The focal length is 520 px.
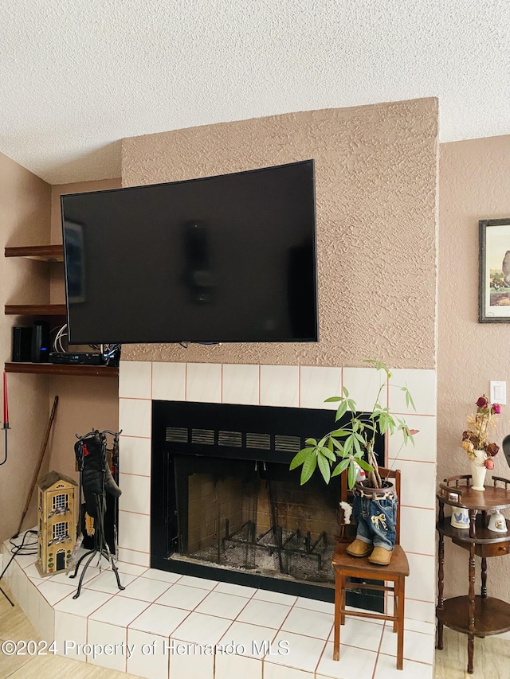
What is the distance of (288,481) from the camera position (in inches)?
94.3

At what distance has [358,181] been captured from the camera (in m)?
2.21

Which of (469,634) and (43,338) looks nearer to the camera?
(469,634)

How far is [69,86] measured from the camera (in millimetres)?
2236

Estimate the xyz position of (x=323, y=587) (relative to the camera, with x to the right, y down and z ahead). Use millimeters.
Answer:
(296, 1079, 2264)

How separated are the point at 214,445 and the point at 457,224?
5.11 ft

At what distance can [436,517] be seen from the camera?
2346mm

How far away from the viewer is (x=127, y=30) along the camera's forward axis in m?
1.84

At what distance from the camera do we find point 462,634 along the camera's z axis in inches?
92.4

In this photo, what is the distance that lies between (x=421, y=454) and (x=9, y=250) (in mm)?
2424

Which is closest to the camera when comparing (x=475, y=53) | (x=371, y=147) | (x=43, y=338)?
(x=475, y=53)

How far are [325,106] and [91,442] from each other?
71.7 inches

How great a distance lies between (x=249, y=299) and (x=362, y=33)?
1010 mm

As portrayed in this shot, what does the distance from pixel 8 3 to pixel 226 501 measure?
2.16 metres

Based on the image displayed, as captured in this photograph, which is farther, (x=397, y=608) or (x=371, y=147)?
(x=371, y=147)

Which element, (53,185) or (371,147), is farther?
(53,185)

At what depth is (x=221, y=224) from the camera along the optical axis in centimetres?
205

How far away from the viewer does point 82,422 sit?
125 inches

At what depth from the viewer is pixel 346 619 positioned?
6.93ft

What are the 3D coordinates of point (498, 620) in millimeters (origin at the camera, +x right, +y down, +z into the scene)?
(1024, 1183, 2195)

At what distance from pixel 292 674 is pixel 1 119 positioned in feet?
9.00

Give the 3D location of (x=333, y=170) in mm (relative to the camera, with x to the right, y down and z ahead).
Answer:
(338, -728, 2248)

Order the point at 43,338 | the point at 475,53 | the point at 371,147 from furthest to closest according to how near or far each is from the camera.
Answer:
the point at 43,338, the point at 371,147, the point at 475,53
